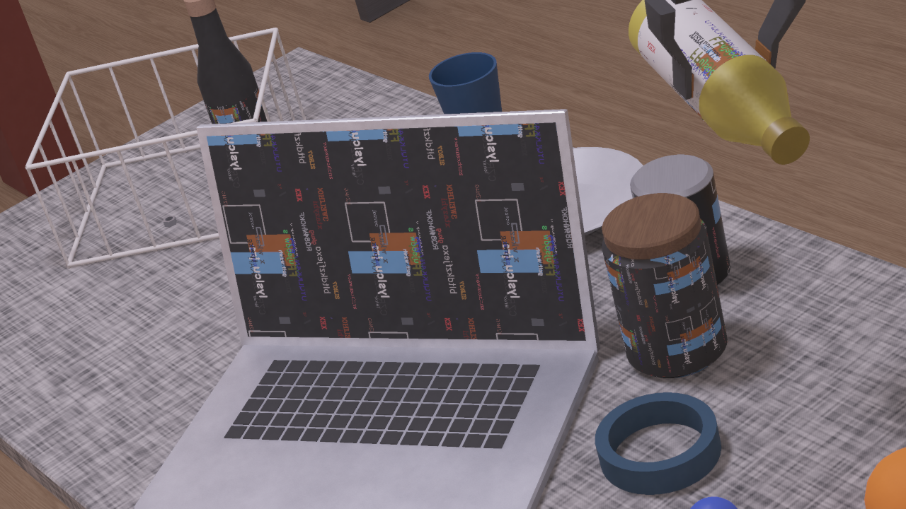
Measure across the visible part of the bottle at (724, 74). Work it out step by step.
Physical size ≈ 5.8 cm
Opposite edges: (692, 107), (751, 48)
Size in pixels = √((751 − 692)² + (107 − 48)²) = 83 px
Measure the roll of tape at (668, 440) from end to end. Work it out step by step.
Physical size ≈ 9.6 cm
Opposite edges: (598, 455), (718, 431)
Size in pixels = √((718 − 598)² + (455 − 431)²) = 122 px
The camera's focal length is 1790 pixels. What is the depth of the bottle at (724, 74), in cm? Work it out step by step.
Distance from the camera = focal length × physical size ÷ size in pixels = 1790 × 5.8 ÷ 83 = 125.1 cm
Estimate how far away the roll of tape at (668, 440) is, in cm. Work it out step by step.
Distance from the camera = focal length × physical size ÷ size in pixels = 1790 × 9.6 ÷ 122 = 140.9 cm
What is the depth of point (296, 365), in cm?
164.4
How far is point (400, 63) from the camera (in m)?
3.827
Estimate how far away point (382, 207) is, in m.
1.583
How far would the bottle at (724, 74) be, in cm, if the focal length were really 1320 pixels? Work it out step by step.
Distance from the camera = focal length × physical size ÷ size in pixels = 1320 × 5.8 ÷ 83 = 92.2 cm
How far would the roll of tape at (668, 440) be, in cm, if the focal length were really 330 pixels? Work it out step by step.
Distance from the camera = focal length × physical size ÷ size in pixels = 330 × 9.6 ÷ 122 = 26.0 cm
